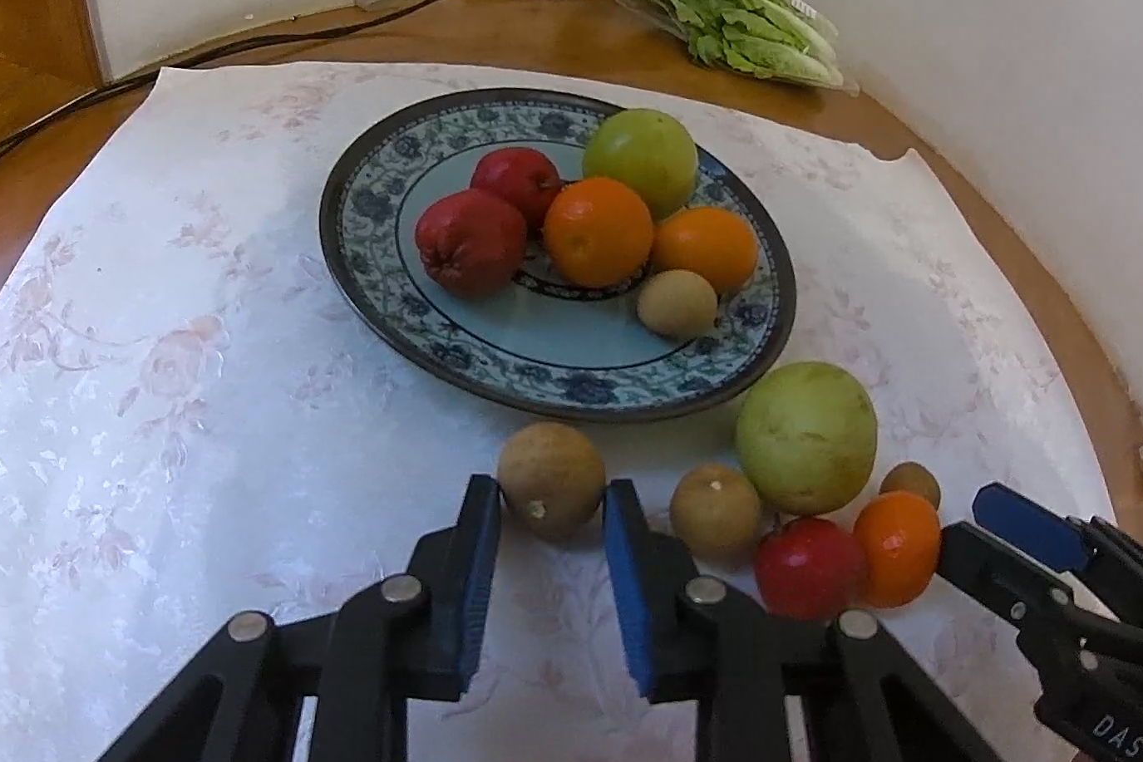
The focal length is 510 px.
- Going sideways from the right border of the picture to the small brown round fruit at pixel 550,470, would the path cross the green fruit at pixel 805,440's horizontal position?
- Yes.
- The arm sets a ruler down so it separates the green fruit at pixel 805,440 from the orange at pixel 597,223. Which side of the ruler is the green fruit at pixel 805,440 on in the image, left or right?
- Right.
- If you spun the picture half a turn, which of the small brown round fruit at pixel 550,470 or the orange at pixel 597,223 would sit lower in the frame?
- The orange.
